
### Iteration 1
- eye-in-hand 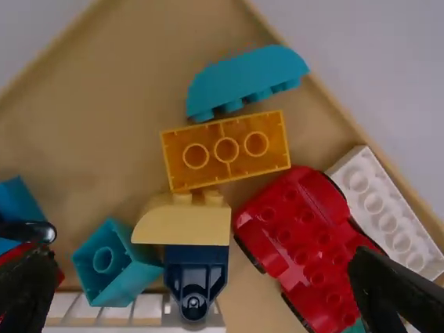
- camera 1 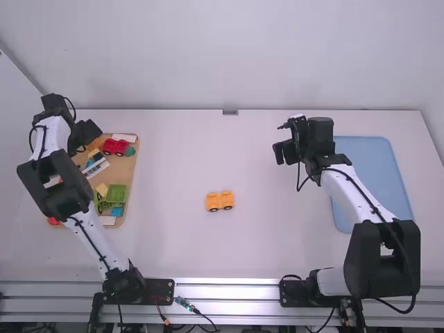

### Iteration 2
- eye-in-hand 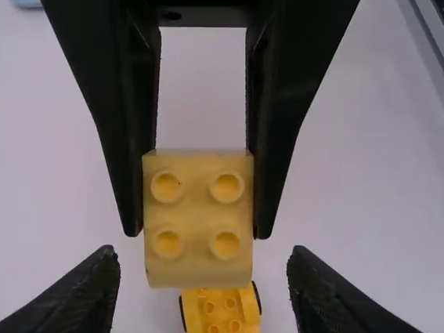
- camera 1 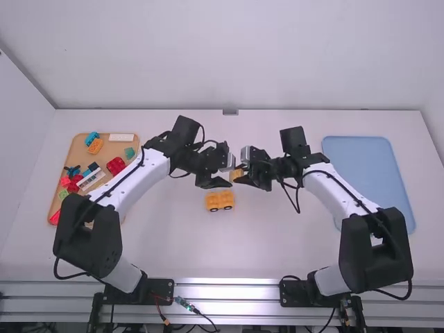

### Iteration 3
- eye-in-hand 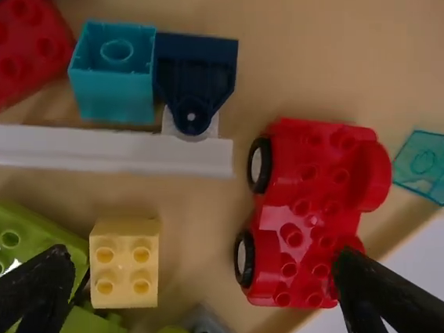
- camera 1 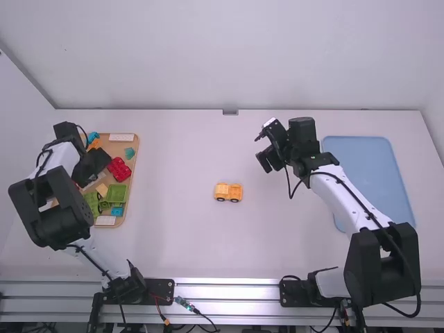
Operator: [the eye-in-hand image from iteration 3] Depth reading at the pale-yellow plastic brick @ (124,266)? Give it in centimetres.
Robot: 14.4 centimeters
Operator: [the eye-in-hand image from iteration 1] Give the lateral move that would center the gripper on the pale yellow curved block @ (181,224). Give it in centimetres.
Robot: 1.0 centimeters left
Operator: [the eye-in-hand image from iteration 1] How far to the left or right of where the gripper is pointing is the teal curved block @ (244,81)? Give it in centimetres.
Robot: 2.1 centimeters right
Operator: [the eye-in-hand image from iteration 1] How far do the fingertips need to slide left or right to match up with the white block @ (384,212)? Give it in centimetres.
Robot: 11.0 centimeters right
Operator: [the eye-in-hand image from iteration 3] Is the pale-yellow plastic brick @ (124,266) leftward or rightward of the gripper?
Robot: left
